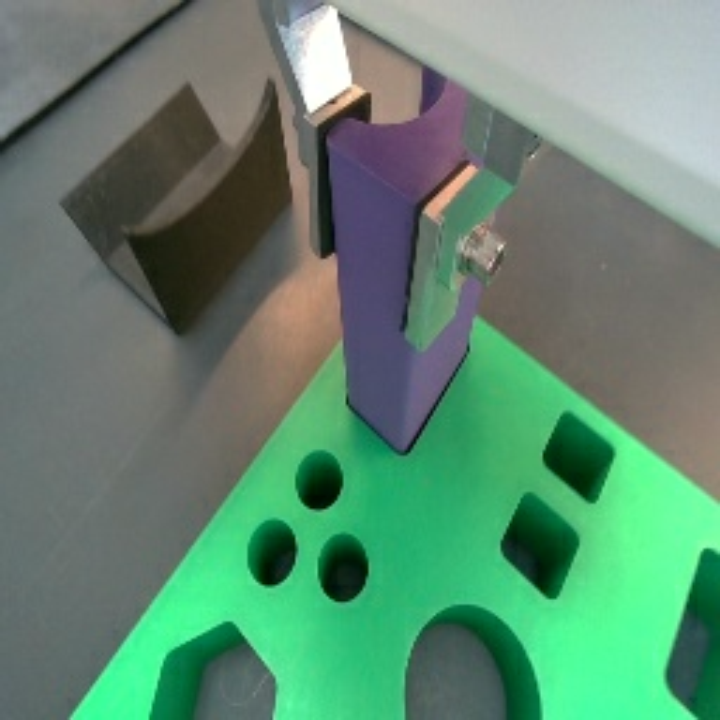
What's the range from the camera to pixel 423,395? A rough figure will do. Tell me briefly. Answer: Estimated at 8 inches.
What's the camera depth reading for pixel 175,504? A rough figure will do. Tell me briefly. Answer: The depth is 10 inches.
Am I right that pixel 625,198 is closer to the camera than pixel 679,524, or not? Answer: no
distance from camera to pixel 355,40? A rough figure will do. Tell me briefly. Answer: Somewhere near 16 inches.
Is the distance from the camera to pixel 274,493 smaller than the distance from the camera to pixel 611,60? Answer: no
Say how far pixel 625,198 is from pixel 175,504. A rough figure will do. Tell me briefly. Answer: 14 inches or so.
